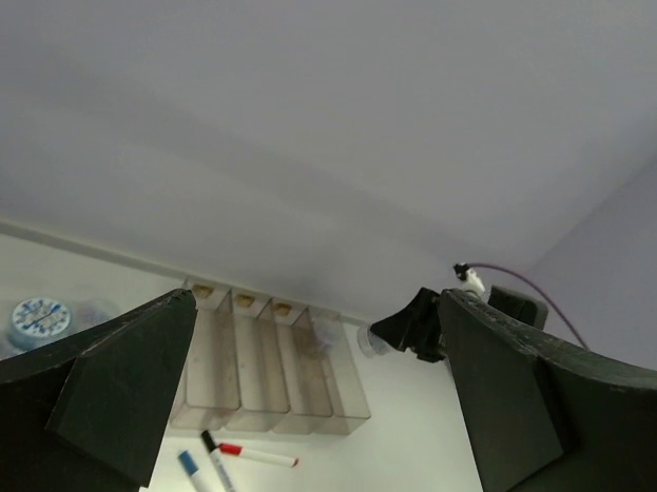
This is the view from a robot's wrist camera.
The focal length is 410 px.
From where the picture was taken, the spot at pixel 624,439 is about 5.6 cm away.
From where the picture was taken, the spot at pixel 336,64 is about 59.9 cm away.
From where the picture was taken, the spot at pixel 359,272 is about 89.2 cm away.
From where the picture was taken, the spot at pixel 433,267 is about 93.0 cm away.
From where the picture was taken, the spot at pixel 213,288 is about 71.0 cm away.
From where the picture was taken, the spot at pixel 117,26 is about 51.5 cm away.
